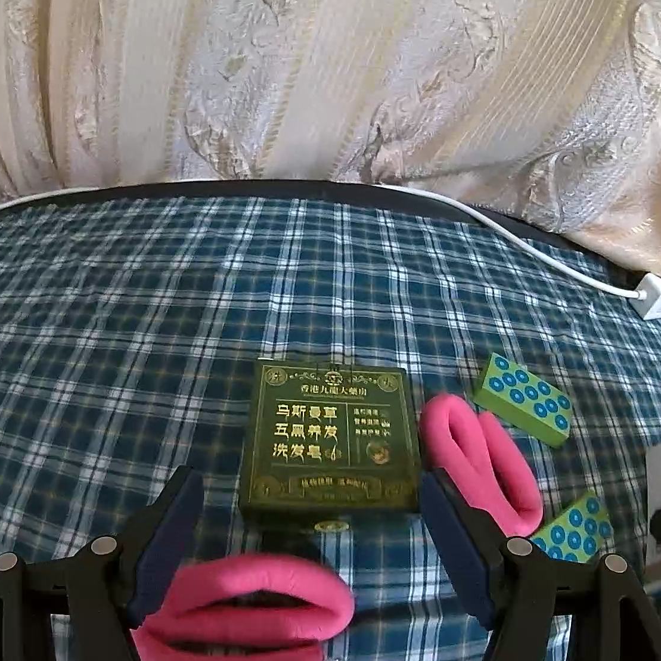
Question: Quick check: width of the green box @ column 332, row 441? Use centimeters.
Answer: roughly 6.4 centimeters

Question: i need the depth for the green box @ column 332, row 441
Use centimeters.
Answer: roughly 13.2 centimeters

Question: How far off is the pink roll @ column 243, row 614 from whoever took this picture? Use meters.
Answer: roughly 0.107 meters

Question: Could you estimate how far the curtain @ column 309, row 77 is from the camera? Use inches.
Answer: roughly 9.3 inches

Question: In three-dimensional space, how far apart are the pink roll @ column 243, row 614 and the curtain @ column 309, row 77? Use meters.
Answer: roughly 0.359 meters

